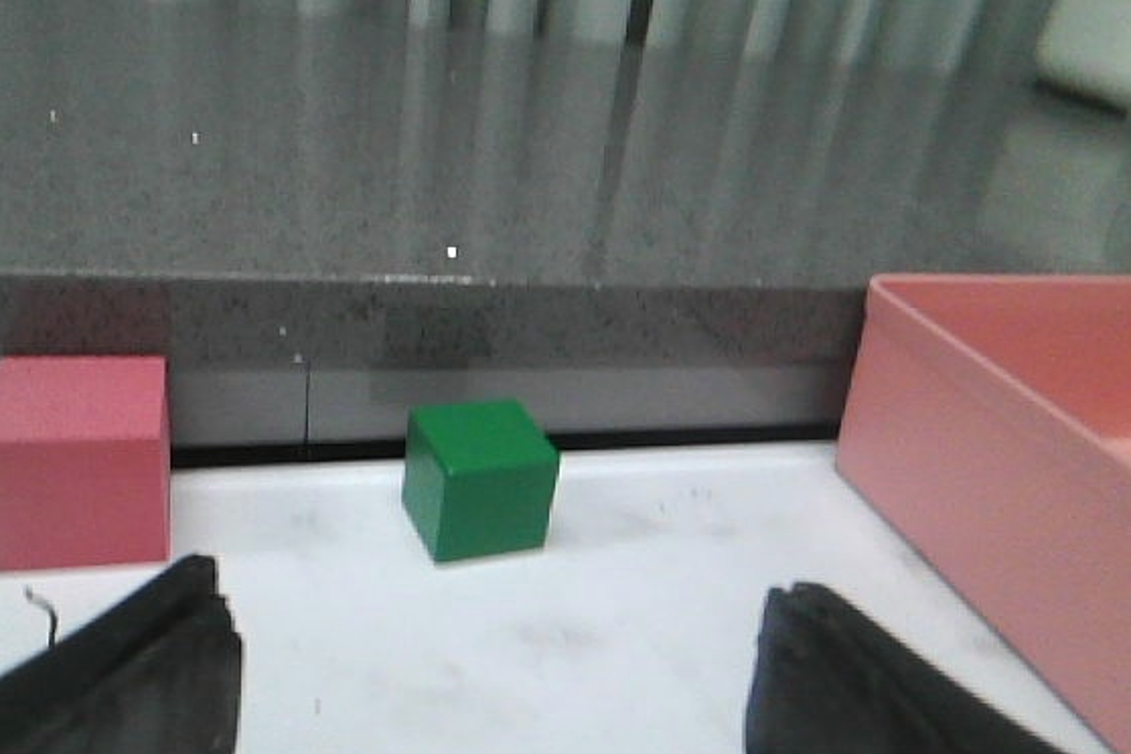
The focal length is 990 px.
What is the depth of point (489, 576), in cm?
40.2
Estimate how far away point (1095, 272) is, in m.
0.55
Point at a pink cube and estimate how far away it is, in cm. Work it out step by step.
Position in the image: (73, 428)
Endpoints: (68, 358), (72, 567)
Size in the image = sqrt((72 - 68)^2 + (567 - 358)^2) = 209 px
True size ≈ 7.9 cm
Distance = focal length * true size / size in the image = 990 * 7.9 / 209 = 37.4 cm
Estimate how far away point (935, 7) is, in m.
1.15
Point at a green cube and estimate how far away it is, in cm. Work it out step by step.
Position in the image: (479, 459)
Endpoints: (474, 404), (486, 554)
Size in the image = sqrt((486 - 474)^2 + (554 - 404)^2) = 150 px
True size ≈ 6.2 cm
Distance = focal length * true size / size in the image = 990 * 6.2 / 150 = 40.9 cm
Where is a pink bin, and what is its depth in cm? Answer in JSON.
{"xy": [1006, 422], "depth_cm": 38.8}
